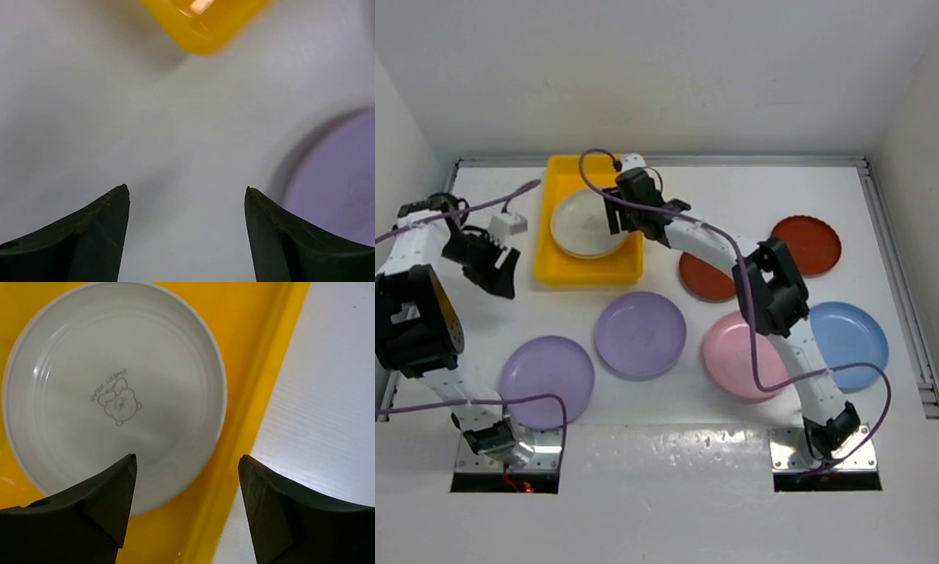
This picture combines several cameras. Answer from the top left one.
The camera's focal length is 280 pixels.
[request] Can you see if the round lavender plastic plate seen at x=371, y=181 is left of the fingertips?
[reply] No.
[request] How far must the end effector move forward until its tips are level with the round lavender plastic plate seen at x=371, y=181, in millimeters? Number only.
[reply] 90
